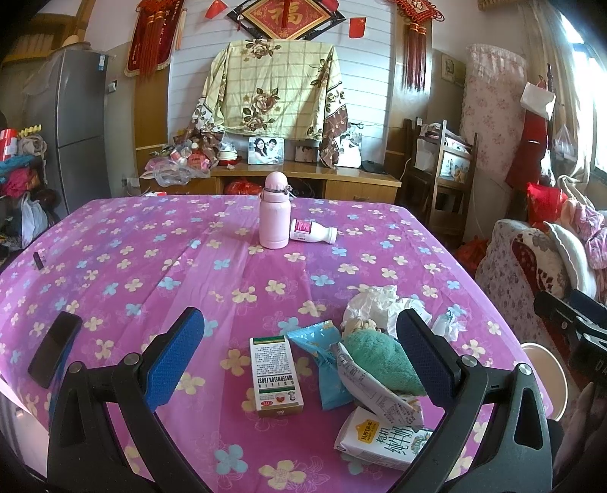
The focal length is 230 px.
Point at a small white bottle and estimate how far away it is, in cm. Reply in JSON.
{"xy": [313, 231], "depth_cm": 54.1}
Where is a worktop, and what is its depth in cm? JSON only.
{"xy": [159, 235], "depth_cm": 54.3}
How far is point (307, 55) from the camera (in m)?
1.188
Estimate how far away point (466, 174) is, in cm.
132.2
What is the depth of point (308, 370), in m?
0.273
